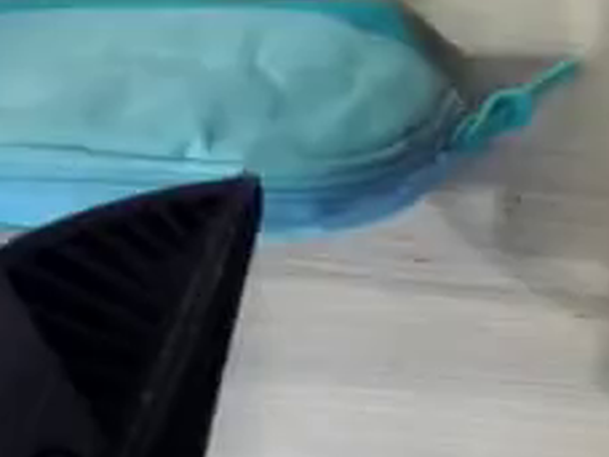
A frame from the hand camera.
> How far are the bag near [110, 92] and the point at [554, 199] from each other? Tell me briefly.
About 6.3 inches apart.
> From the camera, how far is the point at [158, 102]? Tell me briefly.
I'd estimate 11.7 inches.
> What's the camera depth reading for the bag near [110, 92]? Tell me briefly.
I'd estimate 11.9 inches.
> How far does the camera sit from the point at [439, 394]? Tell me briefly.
Around 15.1 inches.
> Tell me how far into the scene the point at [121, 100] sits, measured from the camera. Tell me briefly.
About 11.8 inches.
